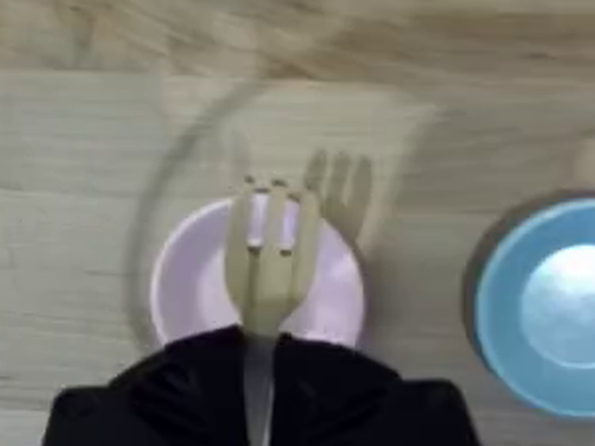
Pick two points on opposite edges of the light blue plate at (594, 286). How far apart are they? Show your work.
True span ≈ 7.8 cm
Opposite edges: (593, 199), (593, 417)
Apparent span = 417 − 199 = 218 px
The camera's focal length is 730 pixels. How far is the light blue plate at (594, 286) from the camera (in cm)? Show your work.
Depth = focal length × true span ÷ apparent span = 730 × 7.8 ÷ 218 = 26.1 cm
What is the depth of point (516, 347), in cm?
26.2
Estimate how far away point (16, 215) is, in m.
0.28
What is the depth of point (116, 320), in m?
0.29
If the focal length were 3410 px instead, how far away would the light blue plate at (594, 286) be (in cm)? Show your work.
Depth = focal length × true span ÷ apparent span = 3410 × 7.8 ÷ 218 = 122.0 cm
